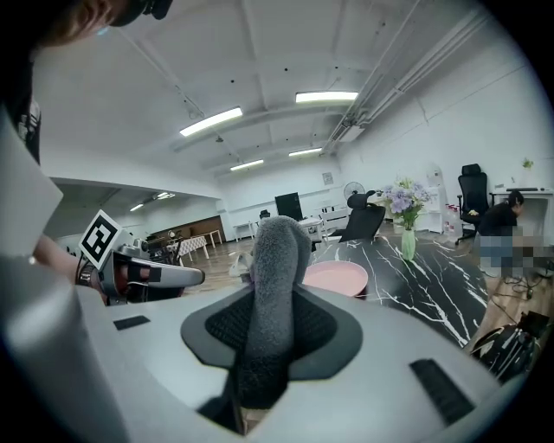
Out of the grey fuzzy cloth at (273, 302) and the plate at (338, 278), closest to the camera is the grey fuzzy cloth.
Given the point at (188, 154) and the point at (173, 122), the farther one from the lens is the point at (188, 154).
Relative to the camera, the point at (219, 141) sits at a depth of 2.65 meters.
From where the picture was taken, the point at (298, 121) is about 3.34 meters away.
